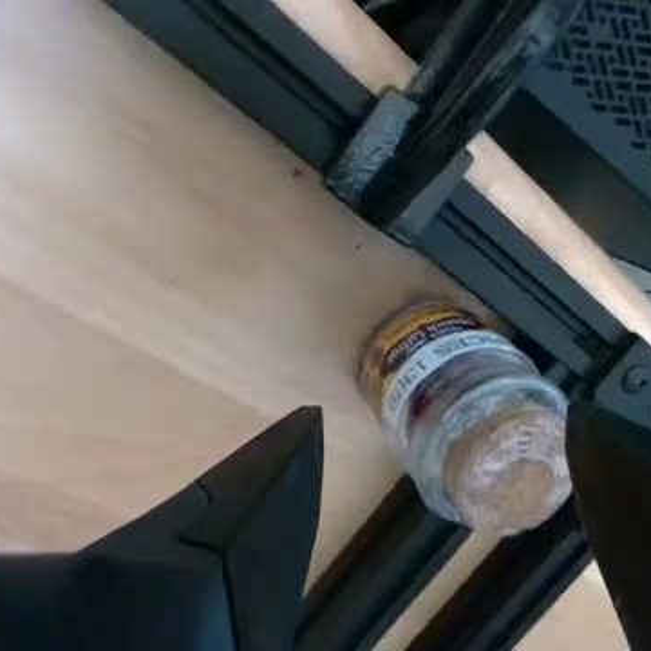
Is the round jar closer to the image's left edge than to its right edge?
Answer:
No
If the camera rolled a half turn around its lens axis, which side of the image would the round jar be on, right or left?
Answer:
Left
